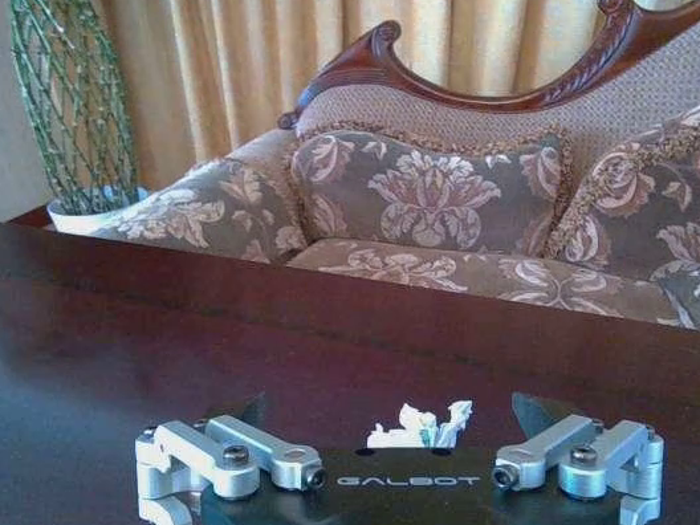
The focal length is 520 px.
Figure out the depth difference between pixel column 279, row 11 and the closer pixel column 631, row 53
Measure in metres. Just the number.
0.78
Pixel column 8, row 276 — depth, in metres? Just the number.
0.42
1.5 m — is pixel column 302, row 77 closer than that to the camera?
No.
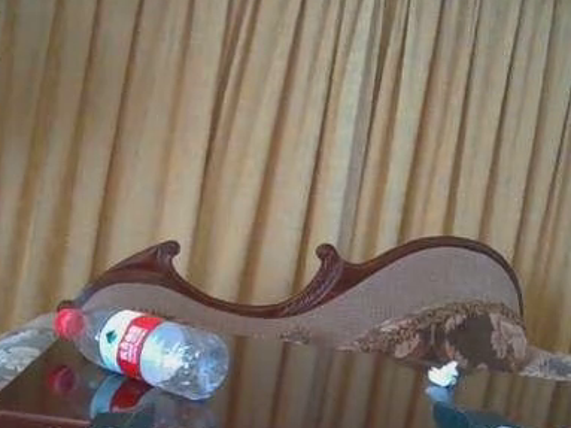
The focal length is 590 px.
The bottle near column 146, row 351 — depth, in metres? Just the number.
0.54
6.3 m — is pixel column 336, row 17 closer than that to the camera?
Yes.
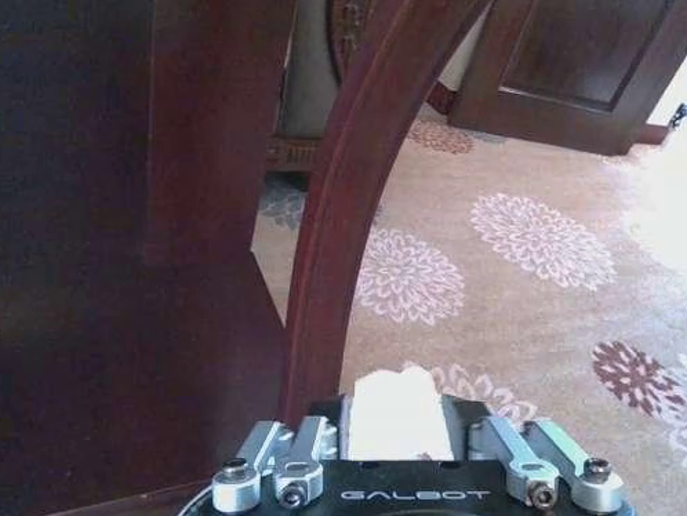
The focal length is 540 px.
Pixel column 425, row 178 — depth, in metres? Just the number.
1.63
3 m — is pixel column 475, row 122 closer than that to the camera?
Yes.
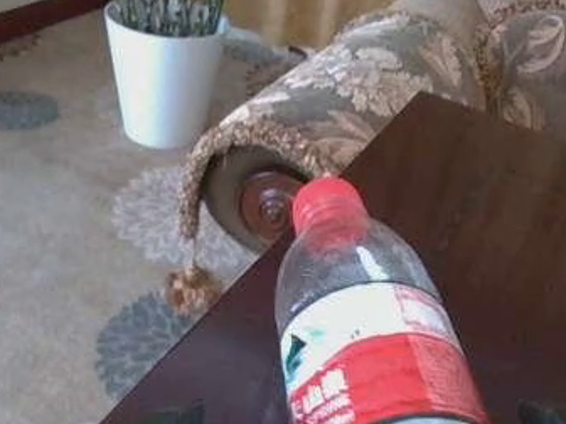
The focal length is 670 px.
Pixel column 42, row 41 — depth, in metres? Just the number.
2.40
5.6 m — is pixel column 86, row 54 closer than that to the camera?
Yes.
